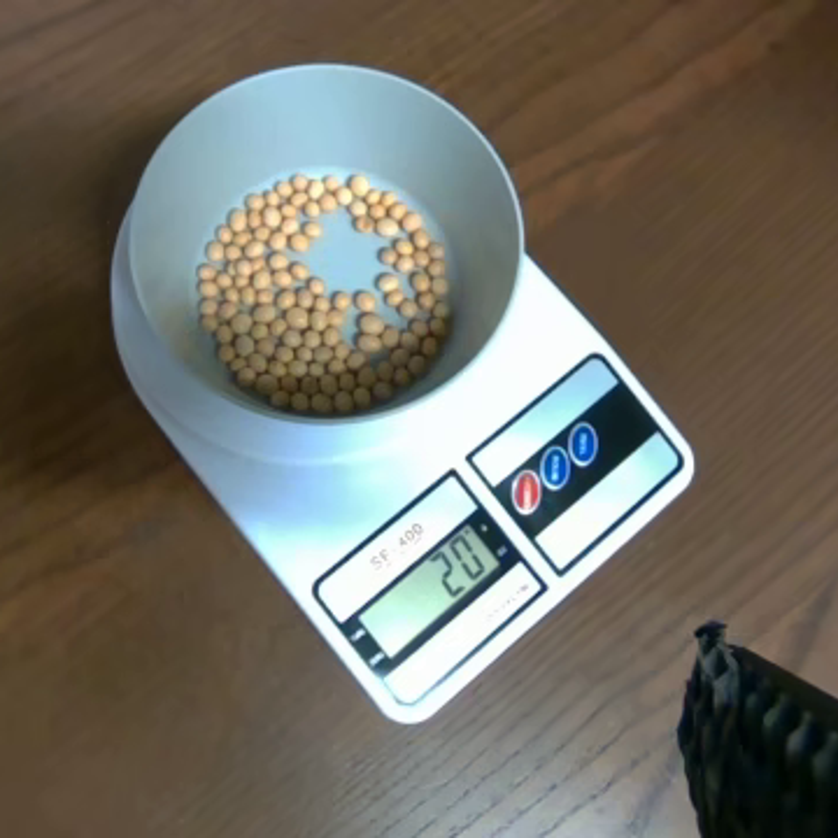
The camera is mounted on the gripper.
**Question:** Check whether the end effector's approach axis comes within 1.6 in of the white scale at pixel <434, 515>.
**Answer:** no

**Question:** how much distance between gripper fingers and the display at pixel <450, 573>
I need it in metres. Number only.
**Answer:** 0.181

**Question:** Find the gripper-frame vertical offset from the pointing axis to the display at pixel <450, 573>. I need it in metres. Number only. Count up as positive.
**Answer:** -0.096

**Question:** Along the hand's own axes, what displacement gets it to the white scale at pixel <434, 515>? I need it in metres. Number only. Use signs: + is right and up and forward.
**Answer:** (0.035, -0.079, 0.159)

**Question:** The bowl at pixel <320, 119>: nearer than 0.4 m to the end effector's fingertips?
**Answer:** yes

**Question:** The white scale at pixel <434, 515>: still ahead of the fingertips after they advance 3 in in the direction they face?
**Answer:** yes

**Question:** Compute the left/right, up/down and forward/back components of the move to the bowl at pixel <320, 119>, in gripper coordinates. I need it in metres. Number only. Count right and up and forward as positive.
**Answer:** (-0.006, 0.051, 0.207)

